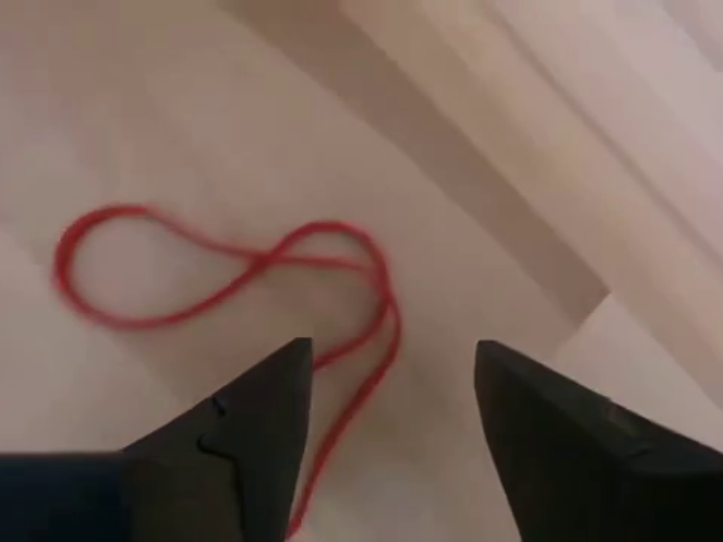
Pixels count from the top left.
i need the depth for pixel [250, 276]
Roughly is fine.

I'd say 0.11 metres.

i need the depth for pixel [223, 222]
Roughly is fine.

I'd say 0.11 metres.

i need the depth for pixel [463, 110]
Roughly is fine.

I'd say 0.12 metres.

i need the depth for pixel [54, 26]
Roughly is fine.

I'd say 0.11 metres.

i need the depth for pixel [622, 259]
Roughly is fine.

I'd say 0.12 metres.

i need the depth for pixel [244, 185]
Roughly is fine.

I'd say 0.11 metres.

